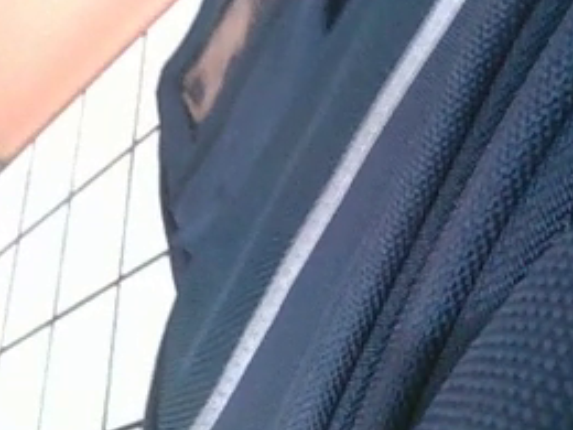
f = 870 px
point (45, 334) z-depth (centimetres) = 64
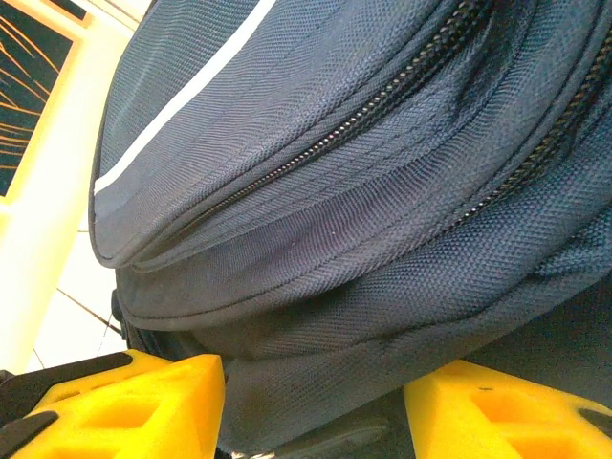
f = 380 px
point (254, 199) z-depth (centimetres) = 11
